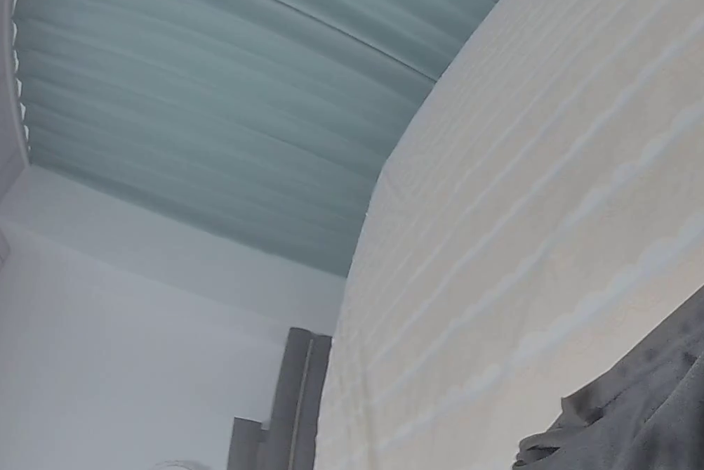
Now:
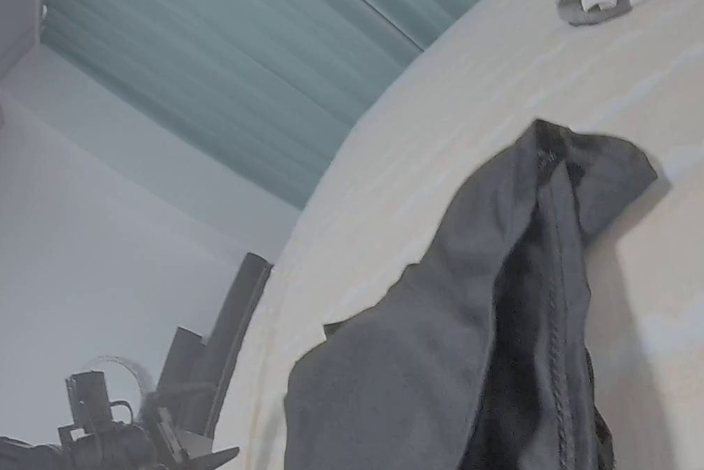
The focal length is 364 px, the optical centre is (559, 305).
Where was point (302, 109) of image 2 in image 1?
[318, 170]
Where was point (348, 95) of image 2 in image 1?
[363, 145]
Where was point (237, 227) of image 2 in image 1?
[273, 304]
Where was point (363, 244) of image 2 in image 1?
[514, 271]
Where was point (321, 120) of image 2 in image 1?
[340, 177]
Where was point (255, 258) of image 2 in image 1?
[299, 332]
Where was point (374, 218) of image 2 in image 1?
[514, 236]
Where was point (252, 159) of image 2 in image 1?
[276, 233]
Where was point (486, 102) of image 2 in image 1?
[656, 57]
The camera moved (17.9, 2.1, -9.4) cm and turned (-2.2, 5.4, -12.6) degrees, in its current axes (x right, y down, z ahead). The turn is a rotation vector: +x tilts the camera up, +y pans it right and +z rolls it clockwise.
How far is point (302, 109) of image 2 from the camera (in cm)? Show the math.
In image 1: (318, 170)
Lens distortion: too large to triangulate
Depth by eye ≈ 159.6 cm
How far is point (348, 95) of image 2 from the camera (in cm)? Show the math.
In image 1: (363, 145)
Lens distortion: too large to triangulate
Depth by eye ≈ 156.0 cm
